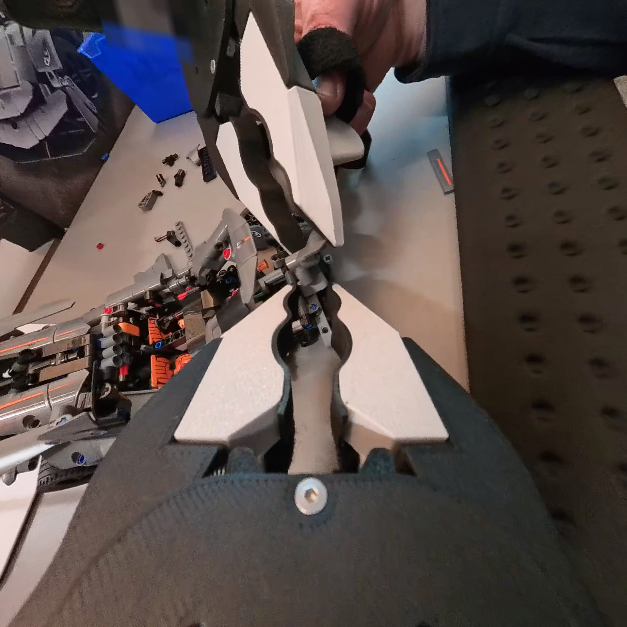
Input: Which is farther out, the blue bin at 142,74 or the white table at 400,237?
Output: blue bin
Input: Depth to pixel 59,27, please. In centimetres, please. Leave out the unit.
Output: 12.2
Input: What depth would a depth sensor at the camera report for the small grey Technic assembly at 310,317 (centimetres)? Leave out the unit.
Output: 16.2
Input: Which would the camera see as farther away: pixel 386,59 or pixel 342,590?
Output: pixel 386,59
